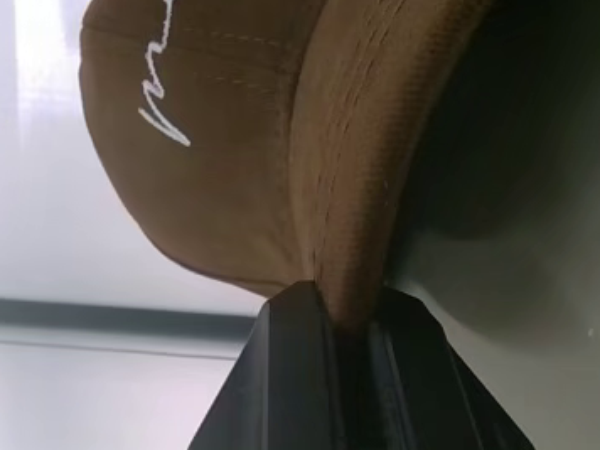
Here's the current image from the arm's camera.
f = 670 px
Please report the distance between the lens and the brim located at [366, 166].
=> Approximately 7.7 cm.
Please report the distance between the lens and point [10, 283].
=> Approximately 80.9 cm.
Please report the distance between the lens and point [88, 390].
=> Approximately 84.4 cm.
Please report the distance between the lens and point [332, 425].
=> Approximately 6.7 cm.
